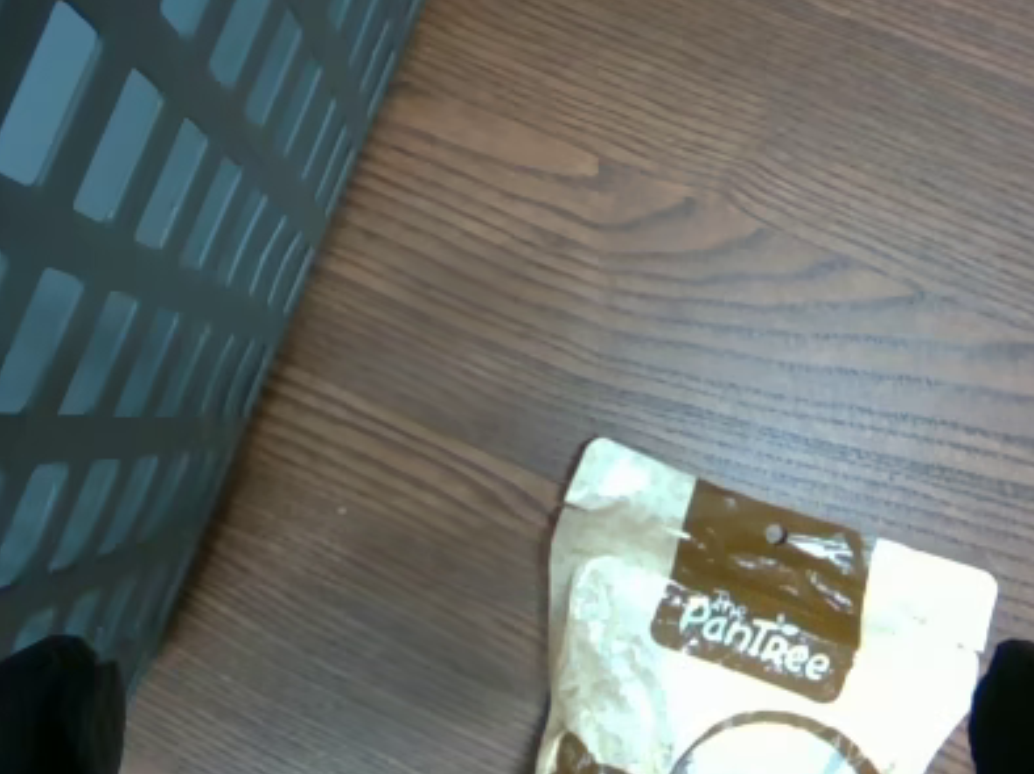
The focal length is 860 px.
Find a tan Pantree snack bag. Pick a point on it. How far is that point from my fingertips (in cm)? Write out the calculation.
Where the fingertips would meet: at (509, 689), depth ≈ 9.5 cm
Tan Pantree snack bag: at (767, 638), depth ≈ 29.9 cm
Forward = object depth - fingertip depth = 29.9 - 9.5 = 20.4 cm
Right of the fingertips ≈ 8.9 cm
Down from the fingertips ≈ 5.5 cm
Total distance = √(forward² + right² + down²) = √(20.4² + 8.9² + 5.5²) = 22.9 cm
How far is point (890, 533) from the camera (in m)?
0.317
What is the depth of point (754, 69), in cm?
33.2
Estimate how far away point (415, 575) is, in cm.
32.4
